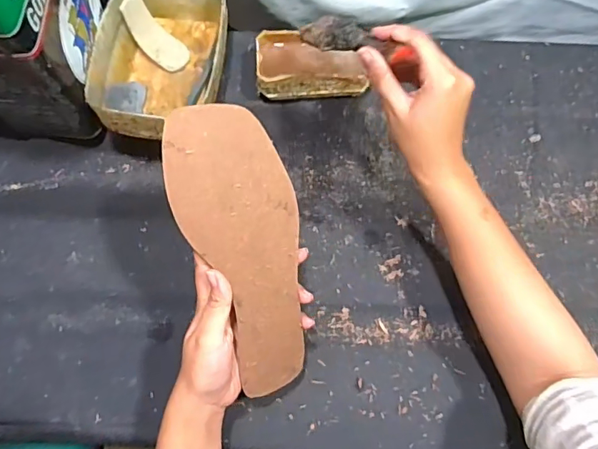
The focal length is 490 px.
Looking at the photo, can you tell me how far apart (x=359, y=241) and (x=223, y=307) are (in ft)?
0.669

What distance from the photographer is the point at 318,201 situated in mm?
547

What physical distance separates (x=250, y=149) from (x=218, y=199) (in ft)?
0.138

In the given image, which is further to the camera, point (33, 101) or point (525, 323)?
point (33, 101)

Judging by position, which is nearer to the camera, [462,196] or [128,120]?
[462,196]

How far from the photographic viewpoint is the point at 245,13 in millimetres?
1027

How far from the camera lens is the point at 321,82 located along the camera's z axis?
52.8cm

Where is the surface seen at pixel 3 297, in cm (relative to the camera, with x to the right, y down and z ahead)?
(-29.9, 7.4, 49.1)

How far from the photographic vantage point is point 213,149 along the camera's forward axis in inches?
13.41

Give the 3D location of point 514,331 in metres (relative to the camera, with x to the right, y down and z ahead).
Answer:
(0.173, 0.086, 0.394)

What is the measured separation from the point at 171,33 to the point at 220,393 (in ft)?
1.364

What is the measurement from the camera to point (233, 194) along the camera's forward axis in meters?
0.349

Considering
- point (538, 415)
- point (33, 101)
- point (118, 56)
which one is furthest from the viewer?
point (118, 56)

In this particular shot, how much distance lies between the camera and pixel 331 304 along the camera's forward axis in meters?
0.495

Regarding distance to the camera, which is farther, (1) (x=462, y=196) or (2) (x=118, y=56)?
(2) (x=118, y=56)

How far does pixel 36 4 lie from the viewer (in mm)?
391

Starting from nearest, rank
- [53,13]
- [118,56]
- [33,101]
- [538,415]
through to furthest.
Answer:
[538,415] < [53,13] < [33,101] < [118,56]

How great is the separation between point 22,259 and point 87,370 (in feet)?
0.446

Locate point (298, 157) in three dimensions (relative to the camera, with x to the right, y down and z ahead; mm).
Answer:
(-1, -78, 567)

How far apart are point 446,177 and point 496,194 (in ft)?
0.629

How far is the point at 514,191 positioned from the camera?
1.827 ft

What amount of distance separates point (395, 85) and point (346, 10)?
1.481ft

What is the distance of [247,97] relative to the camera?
0.558m
